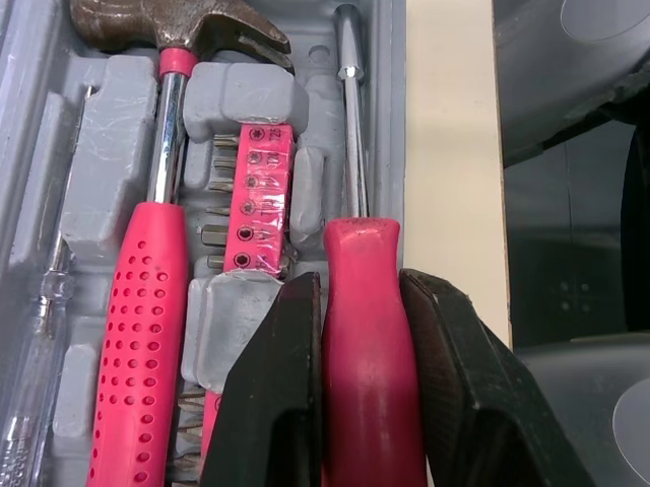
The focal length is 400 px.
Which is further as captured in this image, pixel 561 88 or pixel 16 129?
pixel 561 88

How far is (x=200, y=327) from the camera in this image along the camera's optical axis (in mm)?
109

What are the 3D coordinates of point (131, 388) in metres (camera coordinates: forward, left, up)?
(0.103, 0.051, -0.038)

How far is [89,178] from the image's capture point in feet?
0.384

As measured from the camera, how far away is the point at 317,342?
0.070 metres

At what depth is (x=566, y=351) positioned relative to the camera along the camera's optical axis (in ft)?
0.743

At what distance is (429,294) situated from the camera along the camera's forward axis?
0.078 metres

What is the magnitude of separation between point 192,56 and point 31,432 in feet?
0.393

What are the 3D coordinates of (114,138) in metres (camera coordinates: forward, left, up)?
(0.120, 0.064, 0.032)

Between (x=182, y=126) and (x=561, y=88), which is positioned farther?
(x=561, y=88)

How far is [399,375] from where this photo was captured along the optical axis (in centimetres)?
7.3

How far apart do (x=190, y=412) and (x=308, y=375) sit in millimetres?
66

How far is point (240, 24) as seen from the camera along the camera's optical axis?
0.126 metres

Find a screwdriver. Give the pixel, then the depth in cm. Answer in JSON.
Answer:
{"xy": [367, 344], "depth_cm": 7.6}

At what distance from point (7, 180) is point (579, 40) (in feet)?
0.943

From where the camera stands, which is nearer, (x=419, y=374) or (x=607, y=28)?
(x=419, y=374)

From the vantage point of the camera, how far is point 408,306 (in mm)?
86

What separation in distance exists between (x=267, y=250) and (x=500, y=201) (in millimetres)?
82
